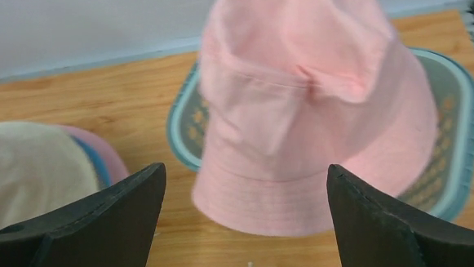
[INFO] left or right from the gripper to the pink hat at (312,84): Right.
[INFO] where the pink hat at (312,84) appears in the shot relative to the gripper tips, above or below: Above.
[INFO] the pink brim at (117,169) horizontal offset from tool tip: Left: 180mm.
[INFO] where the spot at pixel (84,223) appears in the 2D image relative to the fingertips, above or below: Below.
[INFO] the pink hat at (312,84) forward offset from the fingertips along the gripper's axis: 96mm.
